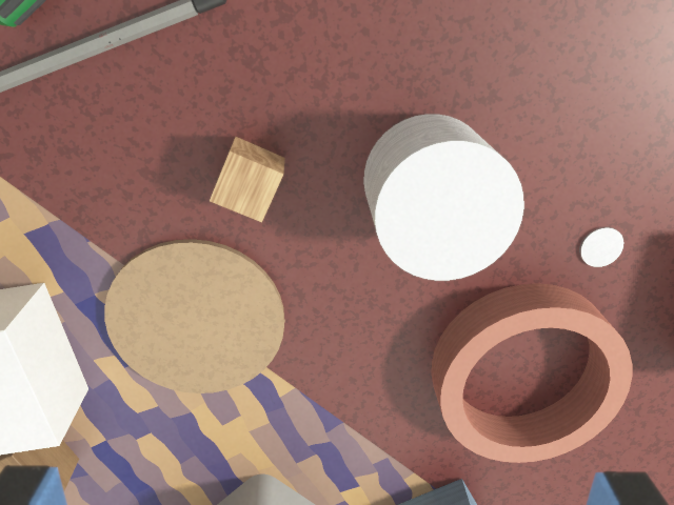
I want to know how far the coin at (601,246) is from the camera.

0.289 meters

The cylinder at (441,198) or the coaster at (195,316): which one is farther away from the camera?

the coaster

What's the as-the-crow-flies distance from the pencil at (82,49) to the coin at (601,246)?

0.252 meters

